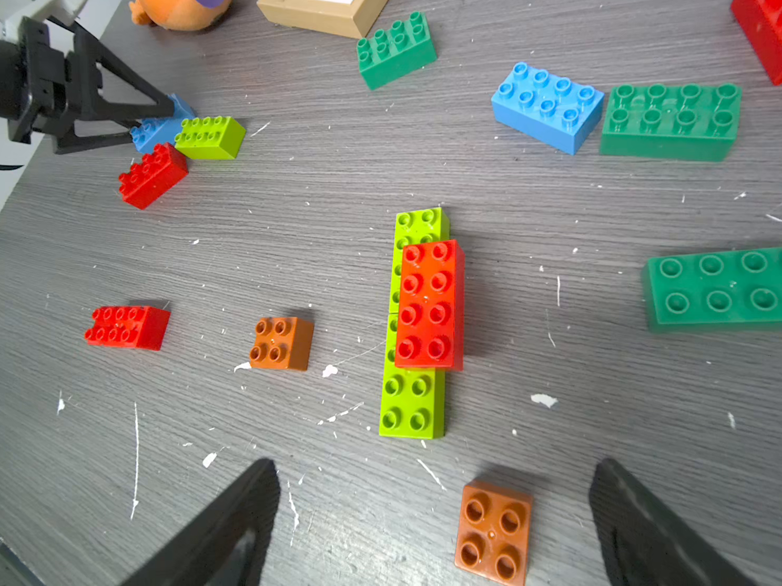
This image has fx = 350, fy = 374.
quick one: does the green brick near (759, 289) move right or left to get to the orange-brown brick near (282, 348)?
left
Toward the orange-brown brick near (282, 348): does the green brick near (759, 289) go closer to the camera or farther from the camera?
farther
